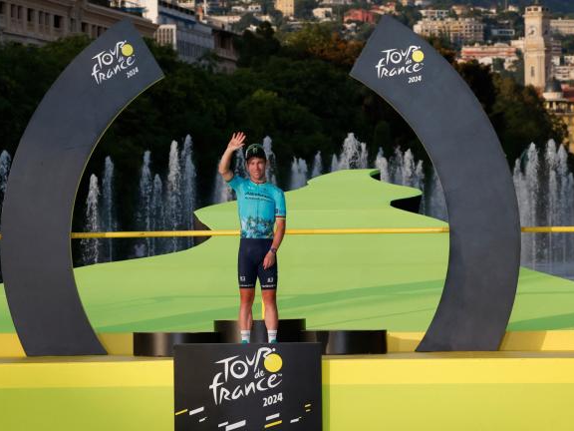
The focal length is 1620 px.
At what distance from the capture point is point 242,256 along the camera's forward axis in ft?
35.7

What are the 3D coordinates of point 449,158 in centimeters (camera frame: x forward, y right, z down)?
(1126, 113, -40)

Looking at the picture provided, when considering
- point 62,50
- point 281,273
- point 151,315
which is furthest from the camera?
point 62,50

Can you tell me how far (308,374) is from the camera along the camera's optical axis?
401 inches

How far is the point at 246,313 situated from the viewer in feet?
35.6

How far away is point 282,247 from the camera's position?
69.7 feet

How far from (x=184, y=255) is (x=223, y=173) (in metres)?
10.3

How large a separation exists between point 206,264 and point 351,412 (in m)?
9.78

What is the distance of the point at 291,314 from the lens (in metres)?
14.3

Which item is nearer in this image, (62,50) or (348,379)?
(348,379)

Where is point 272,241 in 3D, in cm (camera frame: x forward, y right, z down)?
(1087, -10, 18)

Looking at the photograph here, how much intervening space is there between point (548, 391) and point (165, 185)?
5747cm

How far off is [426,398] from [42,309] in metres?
2.80

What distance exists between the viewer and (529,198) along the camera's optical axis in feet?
241

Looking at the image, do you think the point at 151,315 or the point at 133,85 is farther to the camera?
the point at 151,315

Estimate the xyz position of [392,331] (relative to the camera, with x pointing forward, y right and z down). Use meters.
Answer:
(11.60, 0.75, 0.83)

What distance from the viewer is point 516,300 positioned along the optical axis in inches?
602

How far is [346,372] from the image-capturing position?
1029cm

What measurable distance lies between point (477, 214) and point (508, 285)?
0.53 meters

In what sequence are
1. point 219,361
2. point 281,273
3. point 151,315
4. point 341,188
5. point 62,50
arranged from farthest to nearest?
1. point 62,50
2. point 341,188
3. point 281,273
4. point 151,315
5. point 219,361

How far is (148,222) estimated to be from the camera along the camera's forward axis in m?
60.3

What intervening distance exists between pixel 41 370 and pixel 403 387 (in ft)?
7.62
